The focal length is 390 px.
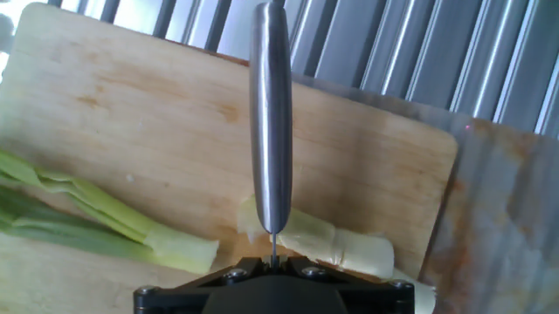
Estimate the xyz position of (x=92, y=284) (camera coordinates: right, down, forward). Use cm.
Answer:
(-13.9, 9.6, 29.0)

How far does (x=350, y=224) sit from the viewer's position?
1.008 feet

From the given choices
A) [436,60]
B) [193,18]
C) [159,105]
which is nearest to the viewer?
[159,105]

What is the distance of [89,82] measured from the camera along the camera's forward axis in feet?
0.92

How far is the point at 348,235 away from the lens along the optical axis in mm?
297

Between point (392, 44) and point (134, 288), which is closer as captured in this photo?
point (134, 288)

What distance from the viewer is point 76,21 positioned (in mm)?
279

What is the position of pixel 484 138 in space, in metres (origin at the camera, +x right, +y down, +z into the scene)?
(0.170, -0.013, 0.334)

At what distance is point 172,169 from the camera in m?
0.29

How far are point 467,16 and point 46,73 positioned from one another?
0.33 m

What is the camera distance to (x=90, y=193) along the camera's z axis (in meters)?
0.27

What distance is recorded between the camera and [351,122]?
0.30 m

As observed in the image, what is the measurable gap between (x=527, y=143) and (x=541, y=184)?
0.125ft

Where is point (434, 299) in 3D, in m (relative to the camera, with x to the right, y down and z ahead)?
(0.114, 0.110, 0.297)

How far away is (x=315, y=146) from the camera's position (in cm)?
30.1

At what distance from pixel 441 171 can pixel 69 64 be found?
28.8 centimetres

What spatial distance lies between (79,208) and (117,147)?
1.90 inches

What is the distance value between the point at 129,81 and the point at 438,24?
248 mm

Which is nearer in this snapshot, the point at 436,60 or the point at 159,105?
the point at 159,105

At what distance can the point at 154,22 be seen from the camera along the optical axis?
0.30m

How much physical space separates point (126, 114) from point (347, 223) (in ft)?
0.60

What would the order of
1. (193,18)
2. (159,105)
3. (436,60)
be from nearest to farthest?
(159,105) < (193,18) < (436,60)
